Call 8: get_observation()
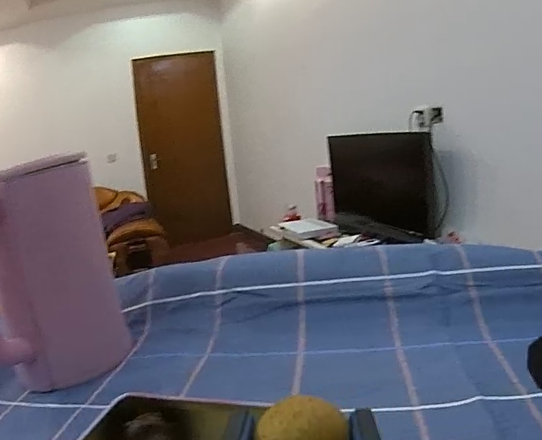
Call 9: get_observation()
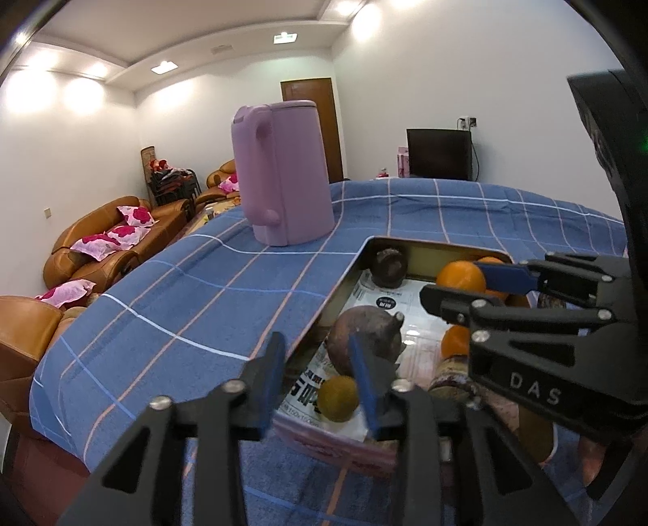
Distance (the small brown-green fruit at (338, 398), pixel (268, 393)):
0.2 feet.
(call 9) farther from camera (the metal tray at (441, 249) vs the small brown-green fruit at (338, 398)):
The metal tray.
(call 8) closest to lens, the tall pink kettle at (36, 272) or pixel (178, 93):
The tall pink kettle at (36, 272).
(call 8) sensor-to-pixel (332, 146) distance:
7.2 feet.
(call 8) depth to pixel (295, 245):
7.6 feet.
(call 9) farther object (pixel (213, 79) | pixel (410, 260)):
Pixel (213, 79).
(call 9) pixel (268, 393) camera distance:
0.3 feet.
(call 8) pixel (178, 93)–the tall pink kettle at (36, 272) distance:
13.9 feet.
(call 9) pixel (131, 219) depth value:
7.0 feet.
